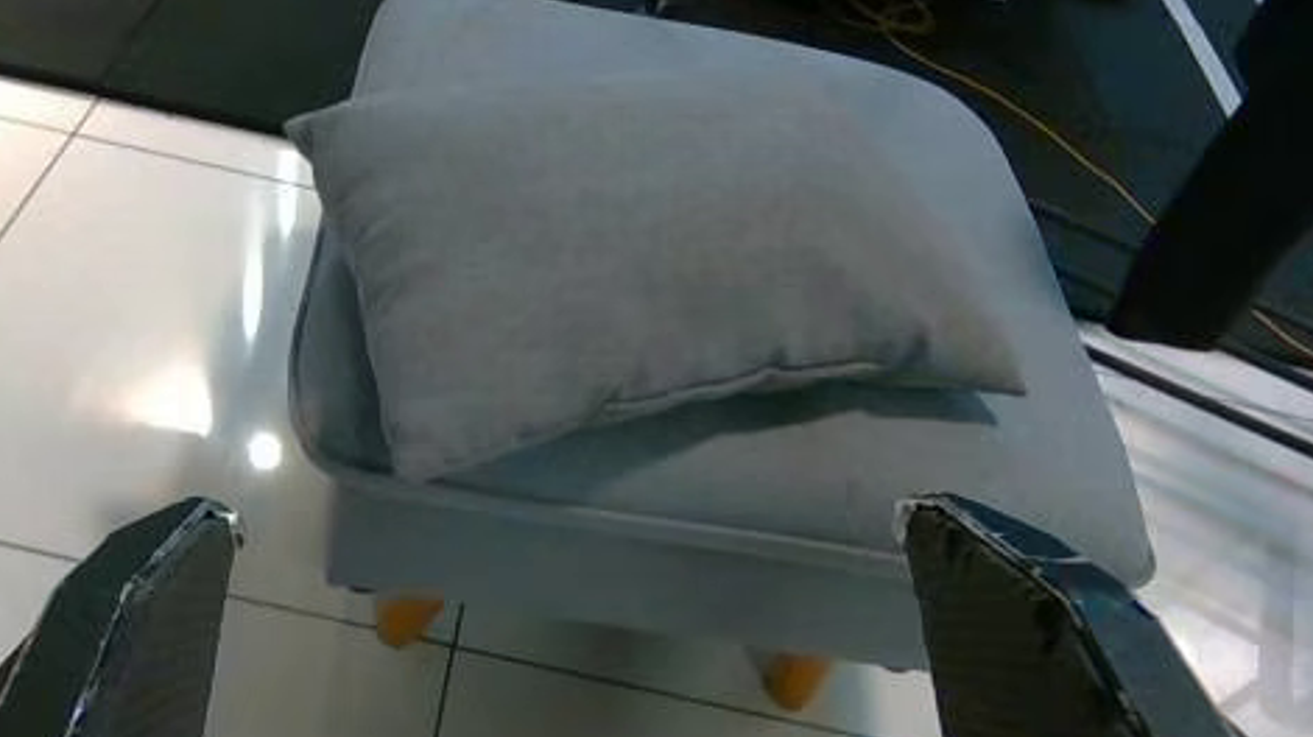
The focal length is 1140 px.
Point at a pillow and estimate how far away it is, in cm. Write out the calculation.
Position in the image: (590, 252)
Endpoints: (360, 293), (932, 208)
Span in the image = √((932 − 360)² + (293 − 208)²) = 578 px
Physical span ≈ 33.5 cm
Distance from the camera = focal length × physical span / span in the image = 1140 × 33.5 / 578 = 66.1 cm
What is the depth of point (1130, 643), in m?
0.080
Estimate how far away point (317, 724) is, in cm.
88.7
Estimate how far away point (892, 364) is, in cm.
61.9
